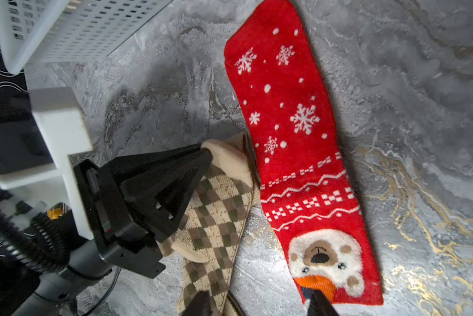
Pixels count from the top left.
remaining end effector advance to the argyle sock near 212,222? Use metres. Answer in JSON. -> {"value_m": 0.142}
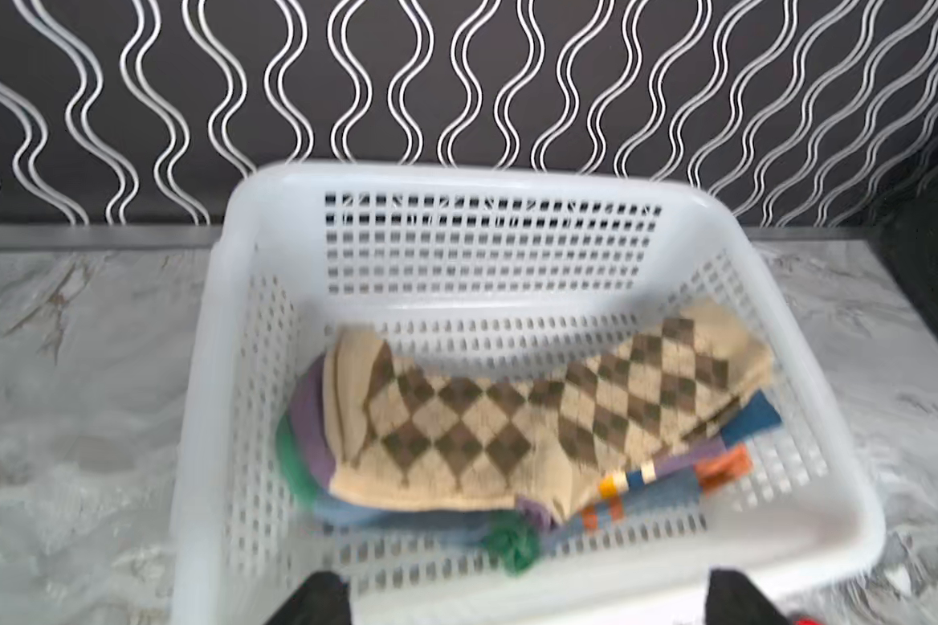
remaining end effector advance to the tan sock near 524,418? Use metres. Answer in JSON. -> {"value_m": 0.202}
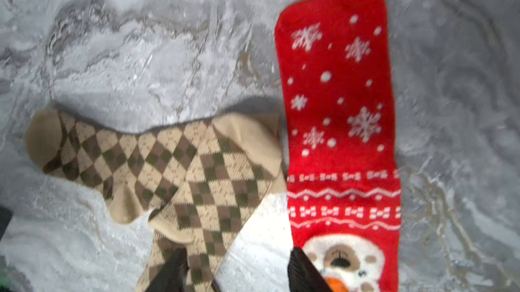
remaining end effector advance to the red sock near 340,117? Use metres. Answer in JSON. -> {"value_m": 0.100}
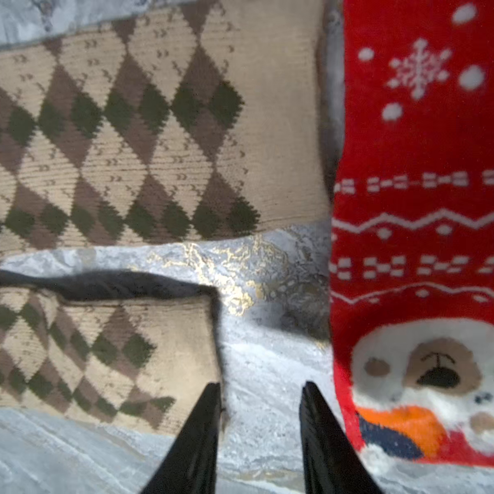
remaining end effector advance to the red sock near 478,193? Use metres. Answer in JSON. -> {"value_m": 0.020}
